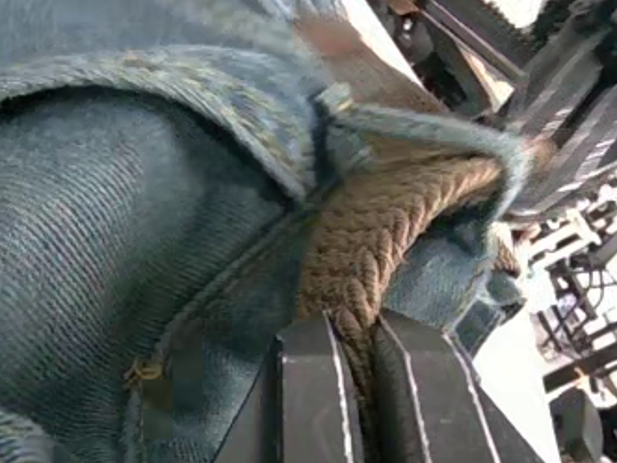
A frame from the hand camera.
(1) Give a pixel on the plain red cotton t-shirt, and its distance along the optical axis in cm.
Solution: no plain red cotton t-shirt visible
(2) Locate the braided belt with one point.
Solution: (376, 225)
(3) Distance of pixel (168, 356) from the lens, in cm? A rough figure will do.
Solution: around 12 centimeters
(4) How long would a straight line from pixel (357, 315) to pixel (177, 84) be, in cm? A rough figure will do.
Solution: around 7 centimeters
